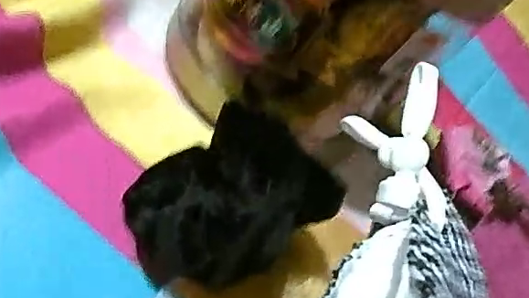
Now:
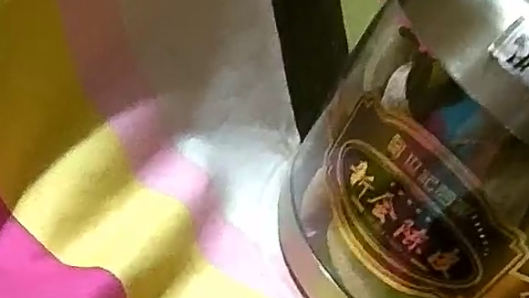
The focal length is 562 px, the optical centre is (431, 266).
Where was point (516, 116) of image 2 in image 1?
out of view
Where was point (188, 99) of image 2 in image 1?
out of view
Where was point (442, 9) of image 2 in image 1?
out of view
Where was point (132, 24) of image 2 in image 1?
out of view
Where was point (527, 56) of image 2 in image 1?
out of view
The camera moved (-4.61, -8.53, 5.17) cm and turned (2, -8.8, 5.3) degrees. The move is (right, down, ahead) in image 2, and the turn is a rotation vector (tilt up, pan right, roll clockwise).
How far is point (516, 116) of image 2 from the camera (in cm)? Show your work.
Same point in image 1: out of view, so can't triangulate
Estimated depth ≈ 14.5 cm
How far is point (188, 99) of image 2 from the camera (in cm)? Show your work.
Same point in image 1: out of view, so can't triangulate
Estimated depth ≈ 19.4 cm
